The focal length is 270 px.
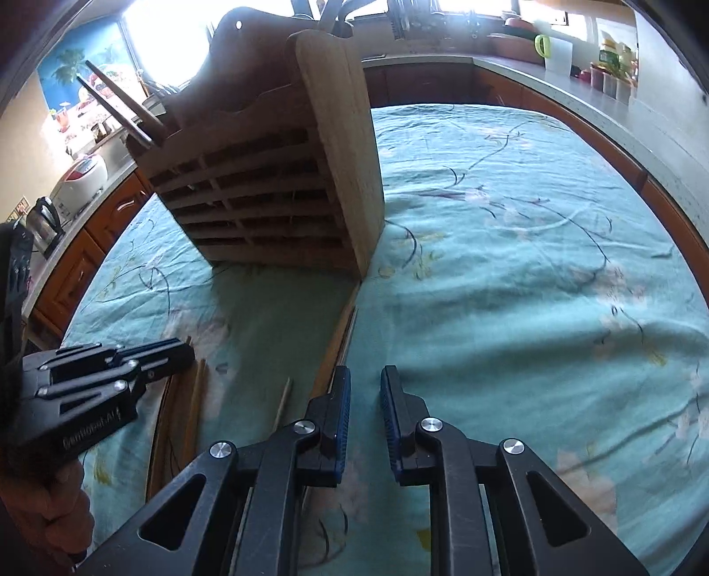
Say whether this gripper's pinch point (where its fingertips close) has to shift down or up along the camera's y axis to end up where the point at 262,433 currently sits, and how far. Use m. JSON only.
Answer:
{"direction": "down", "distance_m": 0.029}

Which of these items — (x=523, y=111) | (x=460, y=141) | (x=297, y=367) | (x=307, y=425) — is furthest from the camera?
(x=523, y=111)

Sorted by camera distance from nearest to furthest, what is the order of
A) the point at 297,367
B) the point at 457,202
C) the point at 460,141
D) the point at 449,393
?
the point at 449,393 → the point at 297,367 → the point at 457,202 → the point at 460,141

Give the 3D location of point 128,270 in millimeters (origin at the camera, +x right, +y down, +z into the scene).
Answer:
(-297, -43, 254)

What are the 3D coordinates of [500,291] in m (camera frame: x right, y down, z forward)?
(0.079, -0.007, 0.140)

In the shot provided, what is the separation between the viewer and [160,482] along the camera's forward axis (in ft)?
0.349

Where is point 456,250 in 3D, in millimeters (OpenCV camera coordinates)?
(62, -35, 165)

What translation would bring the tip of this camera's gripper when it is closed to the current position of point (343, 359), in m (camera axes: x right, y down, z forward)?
(-0.010, -0.008, 0.008)

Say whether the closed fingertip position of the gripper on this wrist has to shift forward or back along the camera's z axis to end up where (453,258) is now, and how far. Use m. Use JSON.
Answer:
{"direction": "forward", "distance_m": 0.032}

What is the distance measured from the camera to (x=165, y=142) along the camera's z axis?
10.5 cm

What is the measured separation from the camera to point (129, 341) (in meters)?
0.180

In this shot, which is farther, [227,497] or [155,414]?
[155,414]

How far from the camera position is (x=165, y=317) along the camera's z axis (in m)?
0.186

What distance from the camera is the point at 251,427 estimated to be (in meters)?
0.124

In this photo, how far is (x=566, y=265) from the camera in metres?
0.139

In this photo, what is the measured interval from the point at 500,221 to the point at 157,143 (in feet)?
0.767

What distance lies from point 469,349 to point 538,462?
0.073 meters

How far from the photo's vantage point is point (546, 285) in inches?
5.31

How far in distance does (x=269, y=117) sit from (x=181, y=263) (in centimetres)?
19.6

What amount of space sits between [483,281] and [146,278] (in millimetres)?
313

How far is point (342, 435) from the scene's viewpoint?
81mm

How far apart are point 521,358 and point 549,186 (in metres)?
0.178

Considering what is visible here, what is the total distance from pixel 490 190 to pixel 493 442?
0.190 meters

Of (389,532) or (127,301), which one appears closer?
(389,532)

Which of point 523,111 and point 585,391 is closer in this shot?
point 585,391

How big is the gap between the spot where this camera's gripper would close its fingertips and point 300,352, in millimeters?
38

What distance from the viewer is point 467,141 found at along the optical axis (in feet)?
0.838
